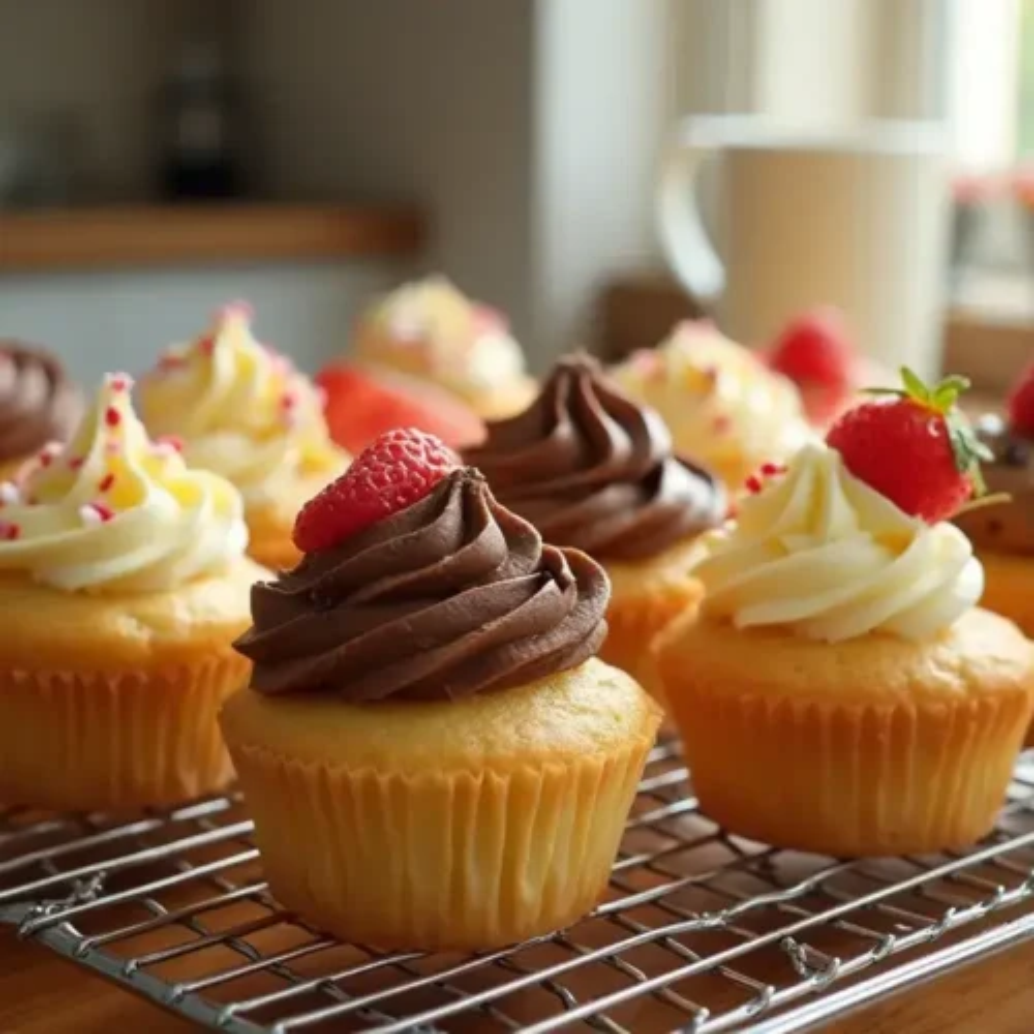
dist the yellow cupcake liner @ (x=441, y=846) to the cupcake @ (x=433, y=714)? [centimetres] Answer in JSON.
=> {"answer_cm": 2}
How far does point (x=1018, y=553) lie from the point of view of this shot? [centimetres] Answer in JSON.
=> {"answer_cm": 59}
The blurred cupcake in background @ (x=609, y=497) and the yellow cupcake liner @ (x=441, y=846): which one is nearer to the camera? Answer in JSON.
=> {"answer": "yellow cupcake liner"}
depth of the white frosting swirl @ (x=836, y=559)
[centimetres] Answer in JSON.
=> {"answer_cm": 54}
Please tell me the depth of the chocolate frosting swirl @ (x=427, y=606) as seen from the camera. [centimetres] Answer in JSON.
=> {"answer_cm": 49}
